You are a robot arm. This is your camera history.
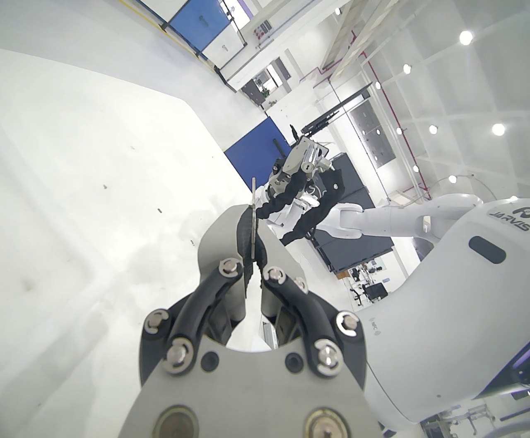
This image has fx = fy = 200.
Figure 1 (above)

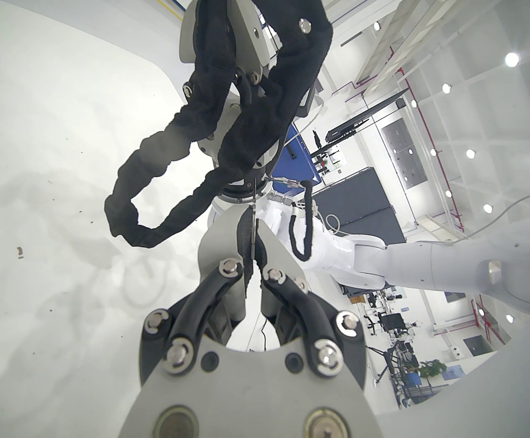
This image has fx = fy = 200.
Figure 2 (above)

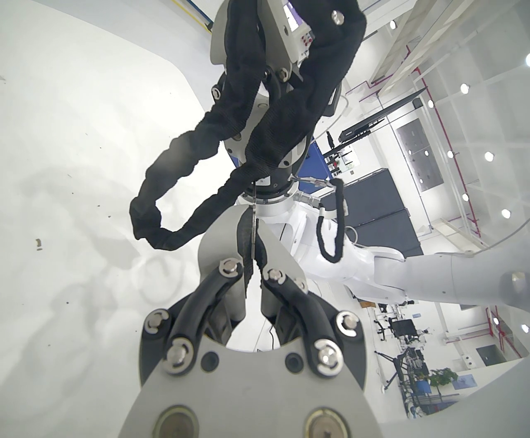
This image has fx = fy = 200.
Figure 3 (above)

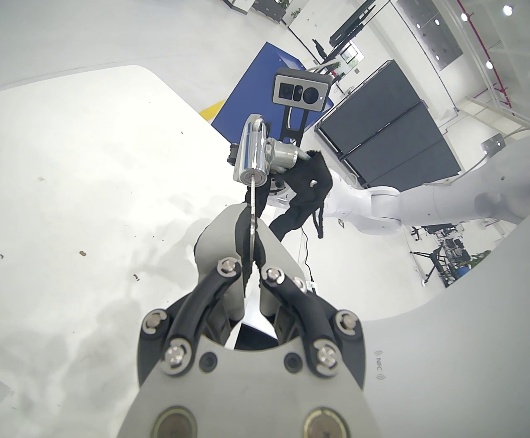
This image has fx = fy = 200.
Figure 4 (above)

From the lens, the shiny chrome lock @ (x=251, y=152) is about 0.143 m away.
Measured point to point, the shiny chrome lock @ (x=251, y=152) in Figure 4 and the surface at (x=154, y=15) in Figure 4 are 3.232 m apart.
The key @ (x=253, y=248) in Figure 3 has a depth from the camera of 0.118 m.
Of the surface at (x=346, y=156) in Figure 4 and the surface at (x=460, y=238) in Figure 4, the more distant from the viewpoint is the surface at (x=460, y=238) in Figure 4.
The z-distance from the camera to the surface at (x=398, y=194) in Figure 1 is 6.233 m.
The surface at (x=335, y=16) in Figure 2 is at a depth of 3.802 m.
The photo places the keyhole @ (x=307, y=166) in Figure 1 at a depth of 0.296 m.
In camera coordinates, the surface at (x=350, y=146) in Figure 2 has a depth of 5.558 m.
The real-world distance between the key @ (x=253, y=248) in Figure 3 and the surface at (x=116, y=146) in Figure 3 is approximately 0.309 m.
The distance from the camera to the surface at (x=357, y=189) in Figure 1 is 3.844 m.
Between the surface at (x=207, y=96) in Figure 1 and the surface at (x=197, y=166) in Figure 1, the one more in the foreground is the surface at (x=197, y=166) in Figure 1.
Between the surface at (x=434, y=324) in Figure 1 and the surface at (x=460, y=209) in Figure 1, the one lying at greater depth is the surface at (x=460, y=209) in Figure 1.
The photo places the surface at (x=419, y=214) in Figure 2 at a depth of 5.742 m.
